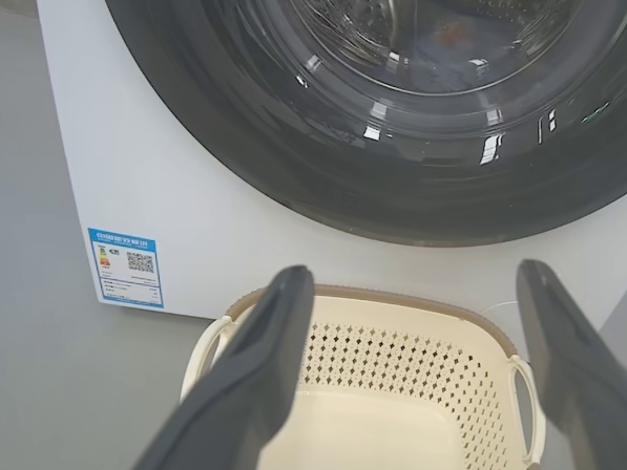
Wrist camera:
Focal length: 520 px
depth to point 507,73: 40.2 cm.
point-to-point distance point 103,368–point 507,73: 50.8 cm.
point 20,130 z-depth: 87.1 cm.
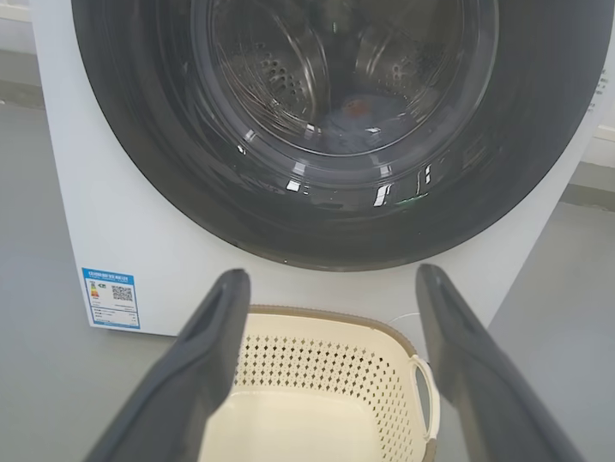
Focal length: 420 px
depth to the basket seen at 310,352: 58.8 cm.
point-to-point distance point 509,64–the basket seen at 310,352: 43.2 cm.
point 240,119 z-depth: 45.3 cm.
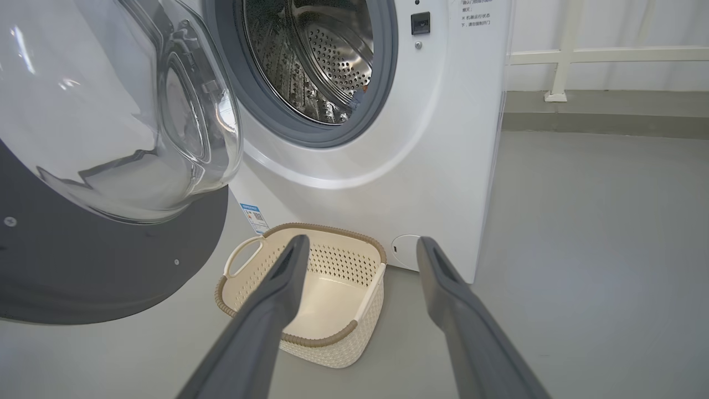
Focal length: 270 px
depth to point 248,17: 48.0 cm.
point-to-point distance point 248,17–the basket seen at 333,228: 41.2 cm.
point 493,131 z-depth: 32.6 cm.
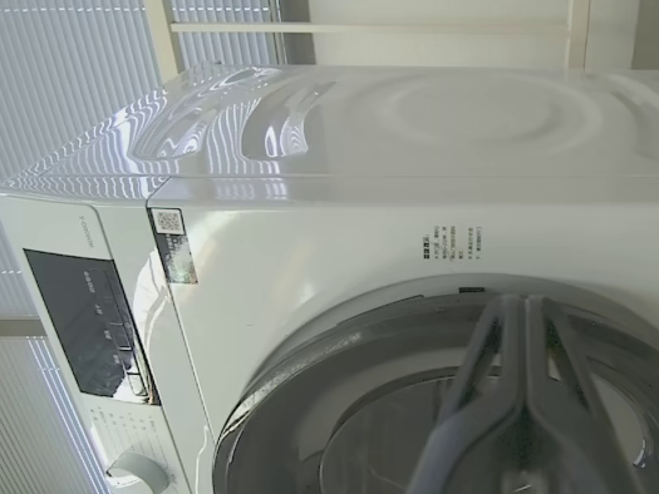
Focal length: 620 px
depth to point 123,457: 58.5 cm.
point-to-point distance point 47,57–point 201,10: 29.7 cm.
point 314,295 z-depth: 47.9 cm.
